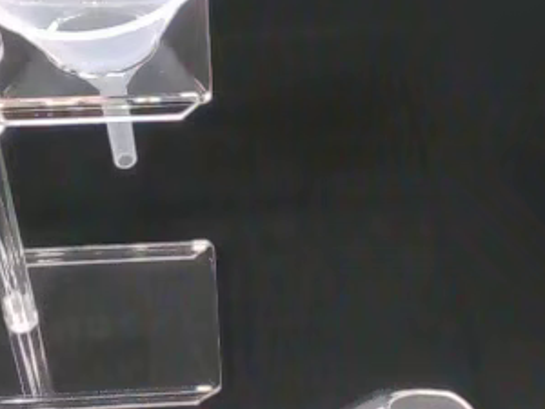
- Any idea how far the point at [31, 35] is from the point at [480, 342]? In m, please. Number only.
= 0.290
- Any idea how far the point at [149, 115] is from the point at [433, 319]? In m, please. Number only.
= 0.222
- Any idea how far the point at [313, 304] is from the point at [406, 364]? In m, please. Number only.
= 0.057
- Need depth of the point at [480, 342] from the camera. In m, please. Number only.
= 0.563
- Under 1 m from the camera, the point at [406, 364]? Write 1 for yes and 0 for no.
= 1
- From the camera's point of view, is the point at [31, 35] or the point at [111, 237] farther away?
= point at [111, 237]
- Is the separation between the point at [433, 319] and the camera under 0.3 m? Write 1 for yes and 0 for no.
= 0
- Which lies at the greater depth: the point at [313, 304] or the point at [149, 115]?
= point at [313, 304]
